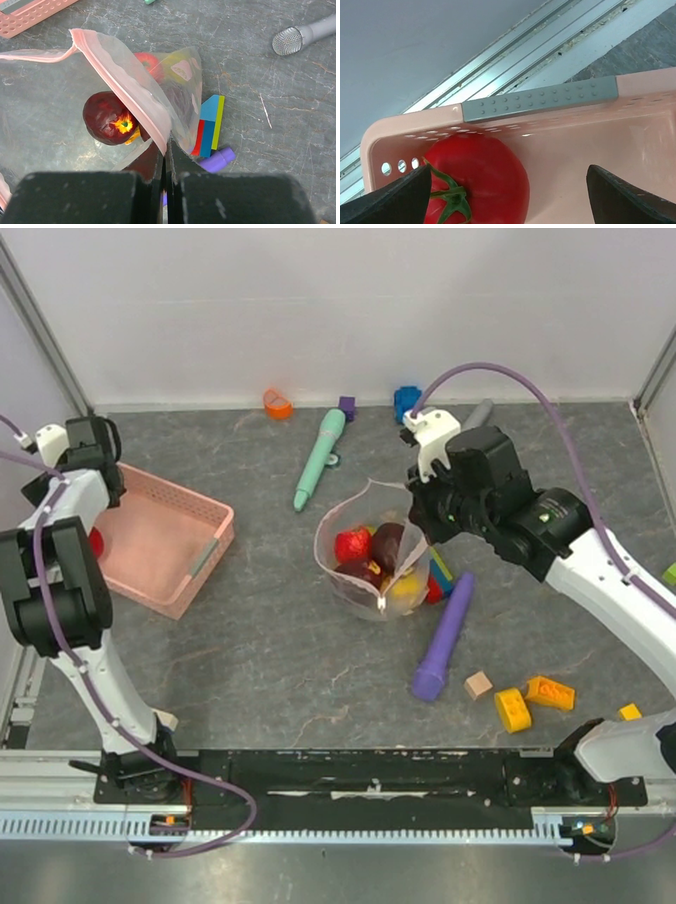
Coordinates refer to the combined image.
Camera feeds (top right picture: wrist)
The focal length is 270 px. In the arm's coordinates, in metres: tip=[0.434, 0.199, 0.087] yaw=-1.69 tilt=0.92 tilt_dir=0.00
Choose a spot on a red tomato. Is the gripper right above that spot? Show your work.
Red tomato: pixel (484, 195)
Spot straight below the gripper: (513, 170)
Gap right in the image ~ -0.016 m
Gap up in the image ~ -0.014 m
Image right, in the arm's axes = (cos(yaw), sin(yaw)) = (cos(-1.69), sin(-1.69)) = (-0.119, -0.993)
Image up, in the arm's axes = (-sin(yaw), cos(yaw)) = (0.993, -0.119)
Move = gap right * image right + gap up * image up = -0.016 * (-0.119, -0.993) + (-0.014) * (0.993, -0.119) = (-0.012, 0.018) m
Target = tip + move = (0.434, 0.199) + (-0.012, 0.018) = (0.422, 0.217) m
Length of the move = sqrt((-0.012)**2 + 0.018**2) = 0.022 m
Lined up (within 0.02 m)? 0.022 >= 0.02, so no
